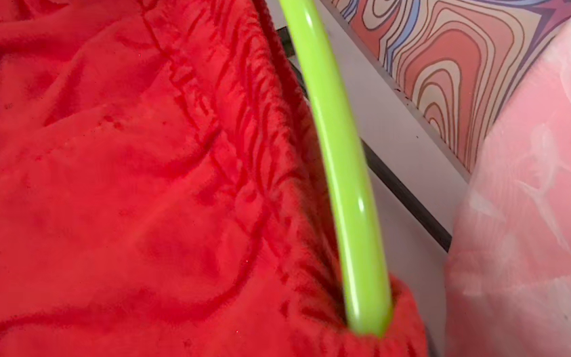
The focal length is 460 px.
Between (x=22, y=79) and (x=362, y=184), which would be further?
(x=22, y=79)

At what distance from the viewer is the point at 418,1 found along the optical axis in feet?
2.330

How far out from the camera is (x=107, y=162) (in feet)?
0.495

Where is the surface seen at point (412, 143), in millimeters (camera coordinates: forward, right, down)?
(719, 207, -53)

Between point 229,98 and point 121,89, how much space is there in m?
0.044

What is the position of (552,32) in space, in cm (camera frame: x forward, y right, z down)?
(55.7, 37.0, -18.6)

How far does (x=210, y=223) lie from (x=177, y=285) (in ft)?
0.053

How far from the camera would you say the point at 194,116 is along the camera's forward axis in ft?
0.495

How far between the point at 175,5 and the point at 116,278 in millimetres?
91

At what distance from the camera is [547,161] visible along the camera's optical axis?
0.317 m

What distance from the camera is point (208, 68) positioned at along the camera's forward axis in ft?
0.502

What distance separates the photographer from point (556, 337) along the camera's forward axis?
0.204 meters

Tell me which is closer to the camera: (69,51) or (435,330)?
(69,51)

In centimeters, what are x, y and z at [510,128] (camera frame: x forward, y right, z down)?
(32.8, 17.4, -3.5)

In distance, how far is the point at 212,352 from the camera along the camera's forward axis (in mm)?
124

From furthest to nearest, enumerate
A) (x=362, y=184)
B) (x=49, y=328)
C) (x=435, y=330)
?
1. (x=435, y=330)
2. (x=49, y=328)
3. (x=362, y=184)

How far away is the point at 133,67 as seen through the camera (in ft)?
0.551

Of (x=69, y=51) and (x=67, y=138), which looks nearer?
(x=67, y=138)

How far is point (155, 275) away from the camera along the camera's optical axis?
136mm

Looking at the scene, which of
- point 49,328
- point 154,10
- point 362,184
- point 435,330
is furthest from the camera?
point 435,330

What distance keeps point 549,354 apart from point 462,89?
0.561 metres

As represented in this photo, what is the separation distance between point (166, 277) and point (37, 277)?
39 mm

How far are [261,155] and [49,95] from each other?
0.086m
